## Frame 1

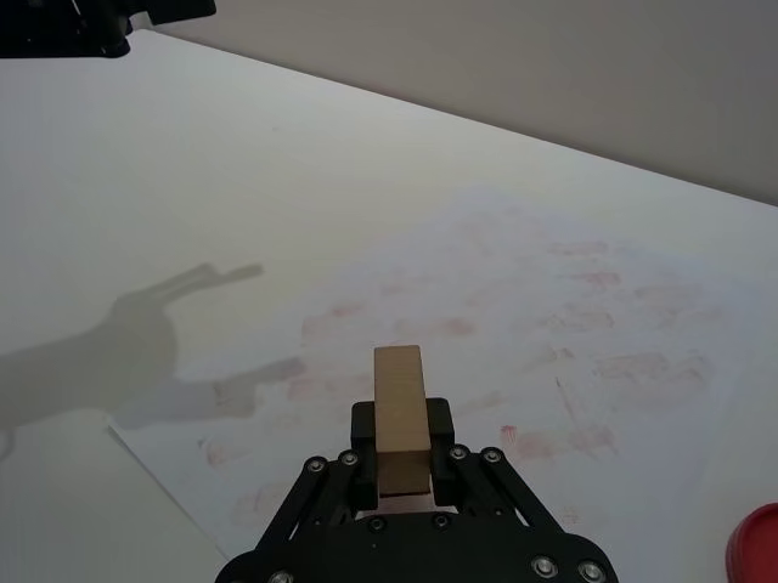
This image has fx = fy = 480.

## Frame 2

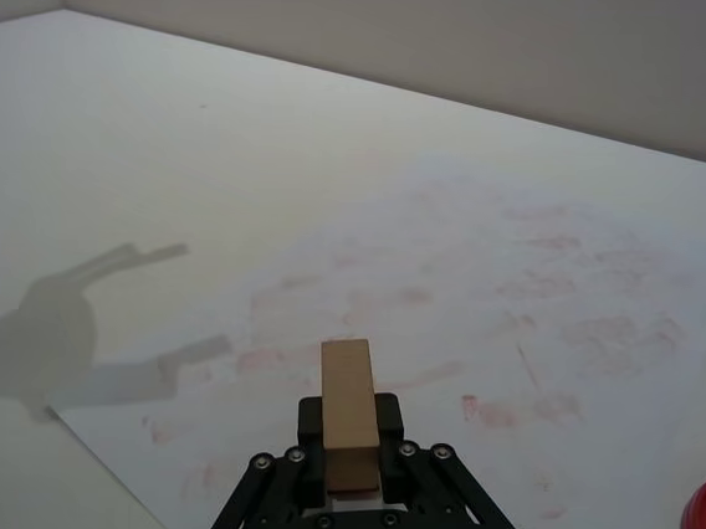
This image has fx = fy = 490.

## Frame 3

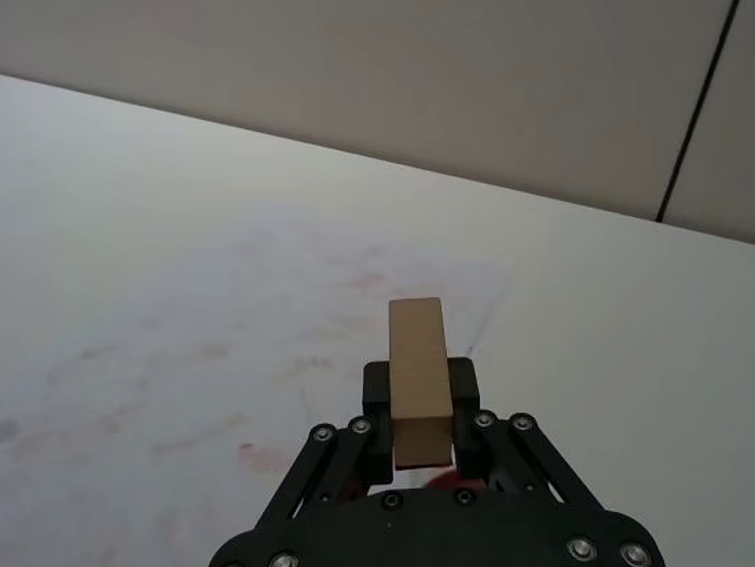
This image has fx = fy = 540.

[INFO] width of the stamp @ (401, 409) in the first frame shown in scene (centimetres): 1.8
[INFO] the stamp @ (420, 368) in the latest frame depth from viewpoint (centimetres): 16.7
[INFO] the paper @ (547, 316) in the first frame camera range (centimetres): 26.8
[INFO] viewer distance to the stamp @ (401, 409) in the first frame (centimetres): 16.7
